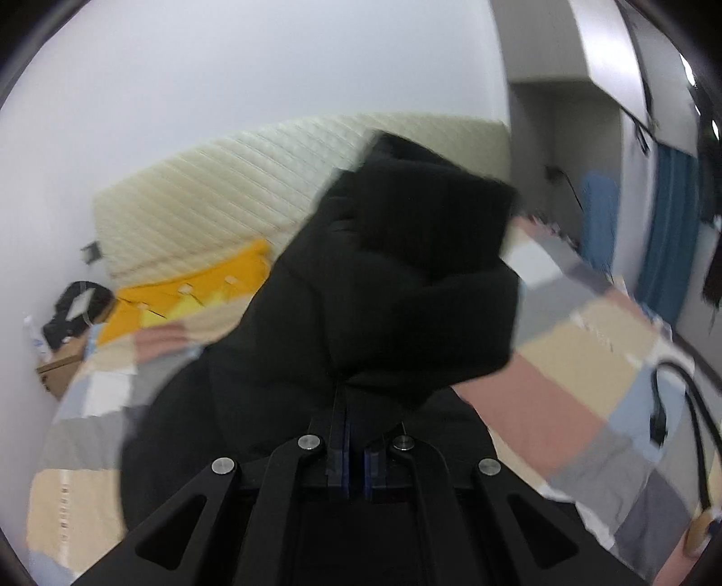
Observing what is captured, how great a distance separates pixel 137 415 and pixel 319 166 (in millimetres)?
893

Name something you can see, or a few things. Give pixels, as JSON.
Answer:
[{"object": "bedside table", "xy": [63, 361]}]

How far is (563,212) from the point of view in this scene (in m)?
1.10

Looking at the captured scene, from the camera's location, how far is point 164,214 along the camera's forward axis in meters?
0.75

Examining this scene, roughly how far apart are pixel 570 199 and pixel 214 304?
1.62 meters

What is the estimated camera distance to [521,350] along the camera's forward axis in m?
0.48

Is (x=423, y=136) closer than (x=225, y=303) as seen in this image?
No

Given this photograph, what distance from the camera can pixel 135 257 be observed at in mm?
772

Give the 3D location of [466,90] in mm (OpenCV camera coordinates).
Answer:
(479, -983, 848)

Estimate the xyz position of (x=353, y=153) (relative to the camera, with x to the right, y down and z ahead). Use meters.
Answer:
(-0.015, -0.553, 0.841)

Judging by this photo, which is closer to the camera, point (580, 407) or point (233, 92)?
point (580, 407)

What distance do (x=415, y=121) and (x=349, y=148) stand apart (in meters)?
0.28

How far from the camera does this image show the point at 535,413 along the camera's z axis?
14.22 inches

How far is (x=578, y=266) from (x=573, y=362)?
476 mm

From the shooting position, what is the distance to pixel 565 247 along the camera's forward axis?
0.76 meters

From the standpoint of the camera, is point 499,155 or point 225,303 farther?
point 499,155

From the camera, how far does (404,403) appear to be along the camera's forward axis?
0.290 feet

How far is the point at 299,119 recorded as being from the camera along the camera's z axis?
781mm
